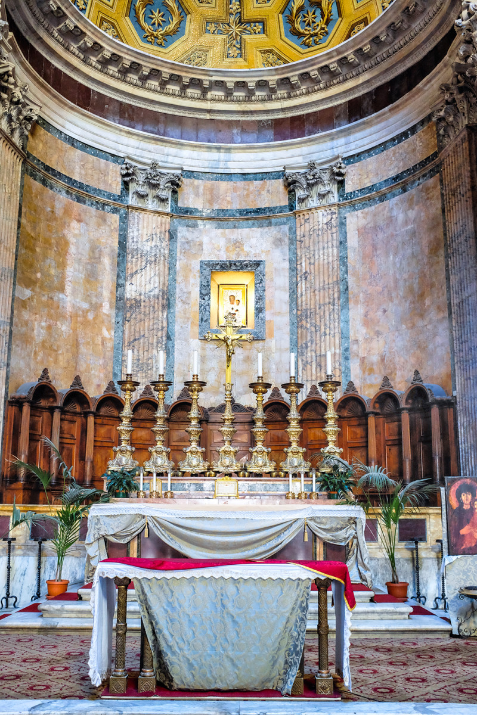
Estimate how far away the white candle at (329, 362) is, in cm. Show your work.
Edge pixels: (328, 350), (329, 375)
True size: about 35.2 cm
Size in the image = sqrt((329 - 328)^2 + (375 - 350)^2) = 25 px
Focal length: about 660 px
Distance from the camera = focal length * true size / size in the image = 660 * 35.2 / 25 = 929.3 cm
